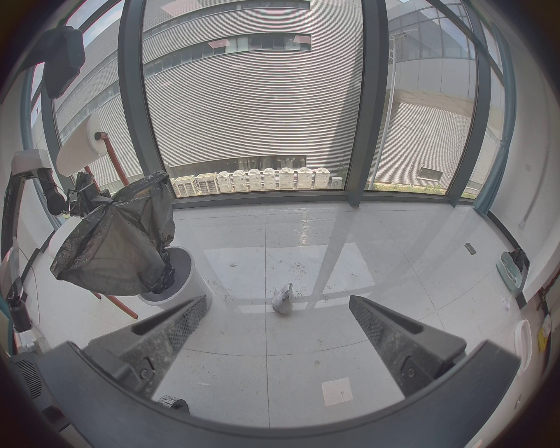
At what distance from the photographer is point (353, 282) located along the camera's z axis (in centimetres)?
63.1

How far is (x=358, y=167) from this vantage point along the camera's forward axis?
3.125 ft

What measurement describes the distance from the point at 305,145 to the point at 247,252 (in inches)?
31.35

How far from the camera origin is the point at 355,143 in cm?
93.2

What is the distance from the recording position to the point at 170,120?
757 mm

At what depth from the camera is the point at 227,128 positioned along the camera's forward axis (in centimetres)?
85.8

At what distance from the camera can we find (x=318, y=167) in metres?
1.068

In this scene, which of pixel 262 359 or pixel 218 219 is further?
pixel 218 219

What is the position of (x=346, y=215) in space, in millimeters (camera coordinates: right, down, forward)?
(457, -64, 995)

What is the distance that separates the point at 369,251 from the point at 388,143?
33.95 inches

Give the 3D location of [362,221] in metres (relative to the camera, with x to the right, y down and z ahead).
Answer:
(0.552, -0.023, 0.943)

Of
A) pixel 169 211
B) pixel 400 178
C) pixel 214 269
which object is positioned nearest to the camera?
pixel 169 211

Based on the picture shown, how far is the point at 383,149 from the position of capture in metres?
0.953

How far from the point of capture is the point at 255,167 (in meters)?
1.044

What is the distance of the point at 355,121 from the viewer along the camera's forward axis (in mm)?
857

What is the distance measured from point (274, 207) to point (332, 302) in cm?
72.7

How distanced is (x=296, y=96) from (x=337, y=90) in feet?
0.891

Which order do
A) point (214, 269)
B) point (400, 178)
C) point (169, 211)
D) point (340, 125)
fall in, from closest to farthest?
point (169, 211) → point (214, 269) → point (340, 125) → point (400, 178)

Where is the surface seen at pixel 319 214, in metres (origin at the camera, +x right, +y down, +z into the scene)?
(0.268, -0.071, 1.006)

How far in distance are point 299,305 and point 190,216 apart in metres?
0.950

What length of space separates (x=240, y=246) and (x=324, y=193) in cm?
73.0

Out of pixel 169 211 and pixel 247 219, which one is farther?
pixel 247 219

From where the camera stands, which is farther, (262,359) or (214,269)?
(214,269)
